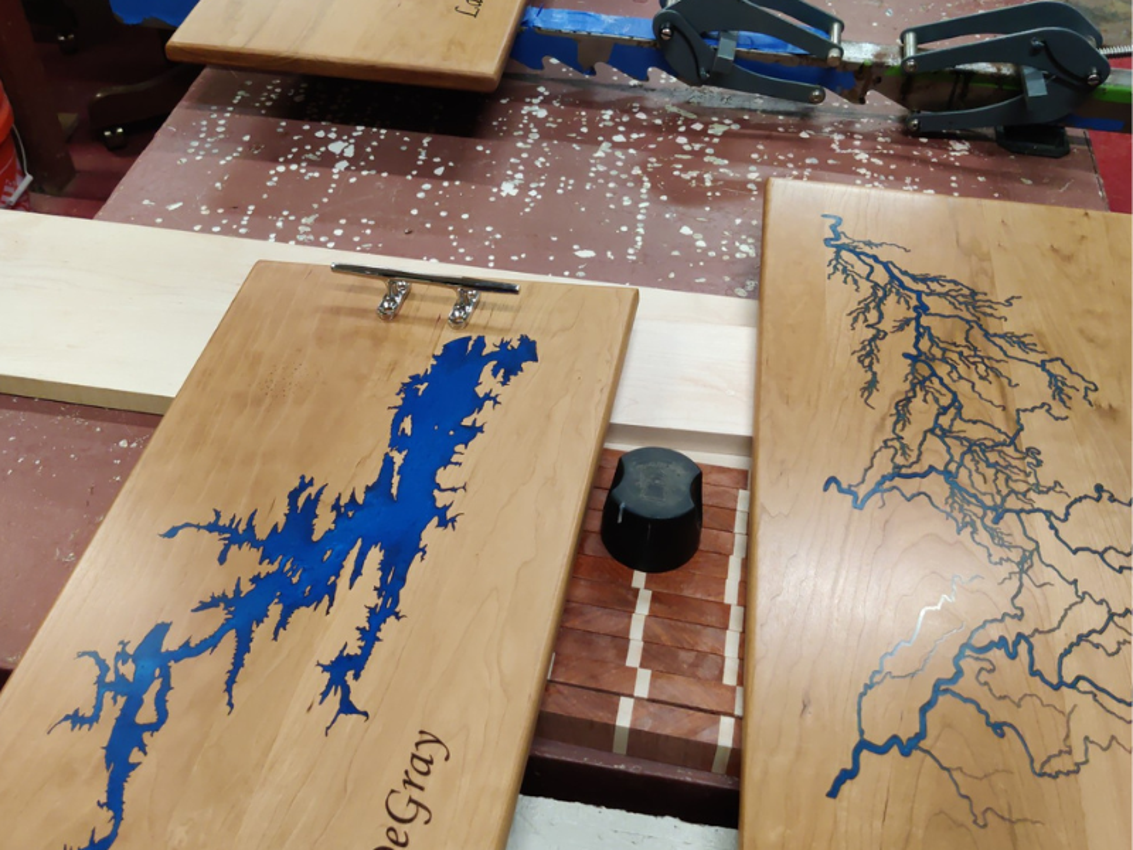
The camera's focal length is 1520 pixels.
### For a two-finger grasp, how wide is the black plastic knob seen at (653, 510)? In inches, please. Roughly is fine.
approx. 3 in

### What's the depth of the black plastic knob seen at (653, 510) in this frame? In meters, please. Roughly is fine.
approx. 0.85 m

